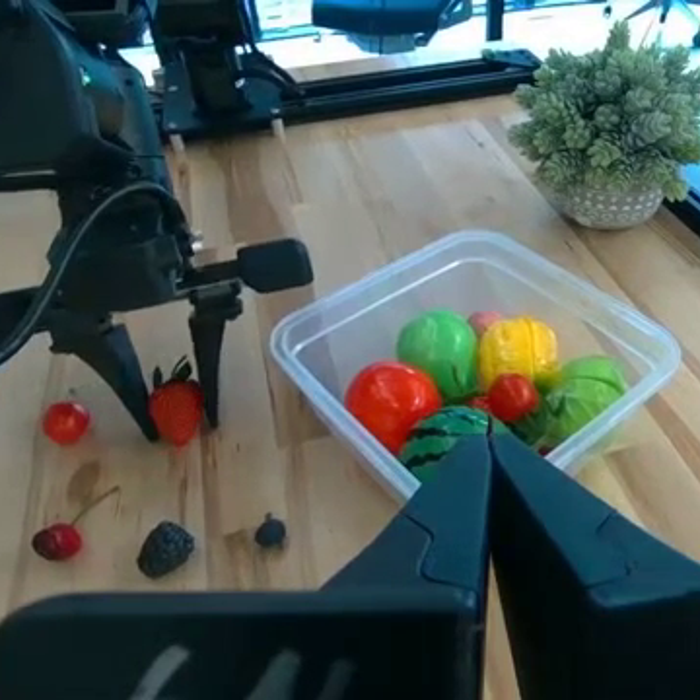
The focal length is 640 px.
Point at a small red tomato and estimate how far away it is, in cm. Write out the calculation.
Position in the image: (510, 391)
Opposite edges: (489, 398), (537, 398)
Size in pixels = 537 - 489 = 48 px
True size ~ 2.6 cm
Distance from the camera = focal length * true size / size in pixels = 640 * 2.6 / 48 = 34.7 cm
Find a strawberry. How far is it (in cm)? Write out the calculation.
Position in the image: (177, 391)
Opposite edges: (167, 380), (190, 440)
Size in pixels = sqrt((190 - 167)**2 + (440 - 380)**2) = 64 px
True size ~ 3.8 cm
Distance from the camera = focal length * true size / size in pixels = 640 * 3.8 / 64 = 38.0 cm
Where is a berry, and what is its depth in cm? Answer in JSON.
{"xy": [57, 541], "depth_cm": 31.6}
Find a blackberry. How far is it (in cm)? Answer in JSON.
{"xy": [170, 541], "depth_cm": 31.7}
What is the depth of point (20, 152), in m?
0.242
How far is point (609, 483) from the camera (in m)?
0.352
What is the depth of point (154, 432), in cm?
37.4
